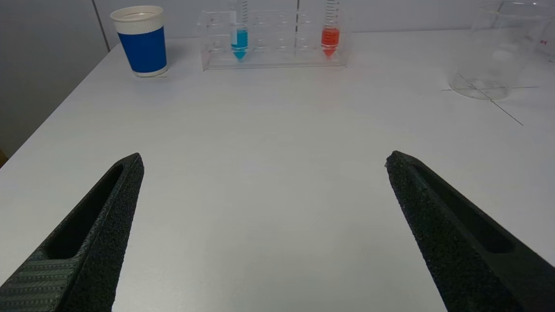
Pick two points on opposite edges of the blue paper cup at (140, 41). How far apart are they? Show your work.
Actual span ≈ 6.6 cm
Edge pixels: (121, 43), (164, 39)
Span in the image = √((164 - 121)² + (43 - 39)²) = 43 px
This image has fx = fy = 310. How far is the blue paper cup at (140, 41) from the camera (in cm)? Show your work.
Distance = focal length · actual span / span in the image = 310 · 6.6 / 43 = 47.6 cm
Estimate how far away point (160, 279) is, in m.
0.242
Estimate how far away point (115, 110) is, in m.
0.439
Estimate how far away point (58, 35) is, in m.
0.708
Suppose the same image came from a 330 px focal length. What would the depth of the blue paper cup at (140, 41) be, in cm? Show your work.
Distance = focal length · actual span / span in the image = 330 · 6.6 / 43 = 50.7 cm
